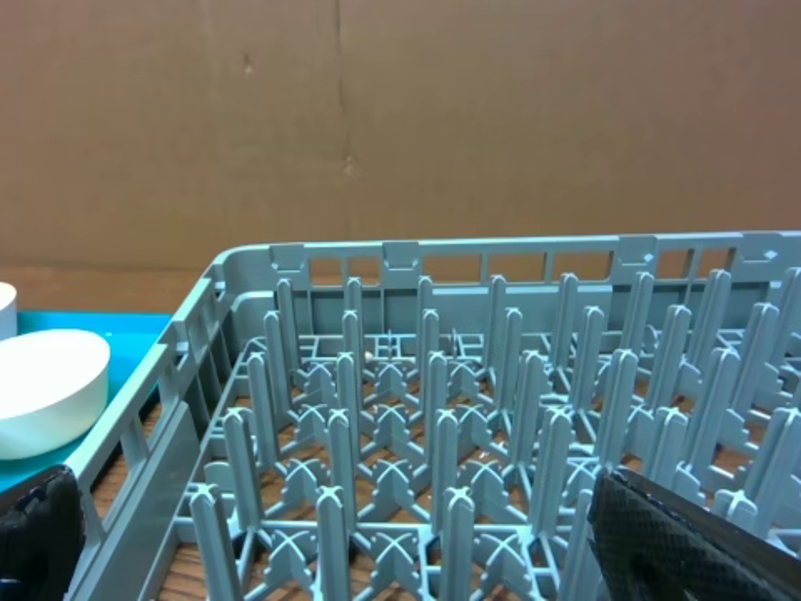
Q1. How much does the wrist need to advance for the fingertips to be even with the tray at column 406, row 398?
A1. about 26.7 centimetres

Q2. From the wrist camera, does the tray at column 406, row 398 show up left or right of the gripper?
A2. right

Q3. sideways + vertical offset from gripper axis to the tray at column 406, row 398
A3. right 5.0 centimetres, down 16.5 centimetres

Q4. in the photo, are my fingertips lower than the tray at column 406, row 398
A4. yes

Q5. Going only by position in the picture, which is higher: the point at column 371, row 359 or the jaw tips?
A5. the point at column 371, row 359

